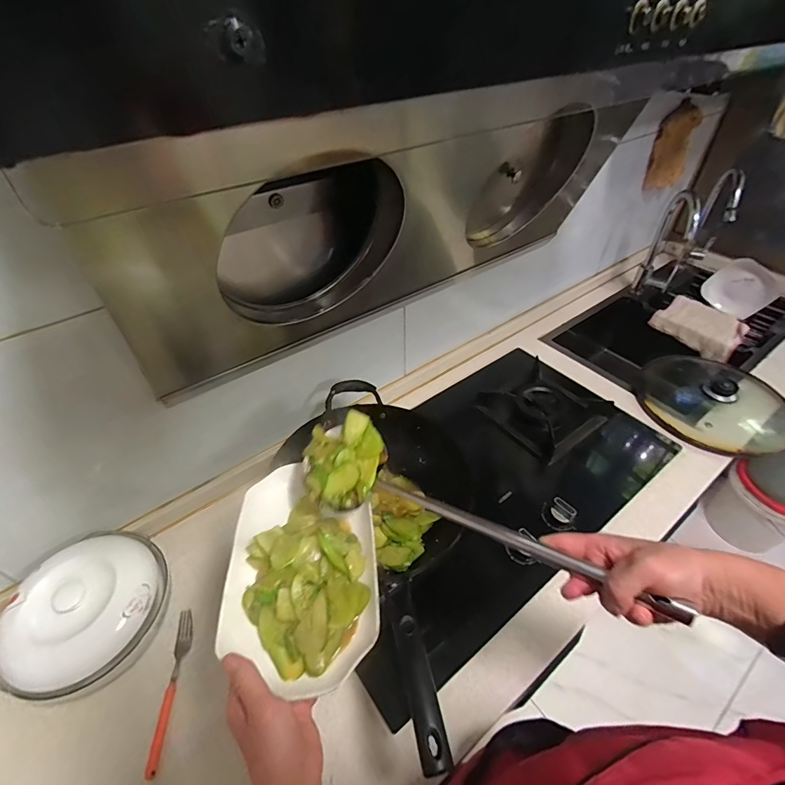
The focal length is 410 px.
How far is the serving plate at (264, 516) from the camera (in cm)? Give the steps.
Edges: (295, 463), (295, 701)
Physical size ~ 27.3 cm
Apparent size = 701 - 463 = 238 px
Distance = focal length * physical size / apparent size = 410 * 27.3 / 238 = 47.0 cm
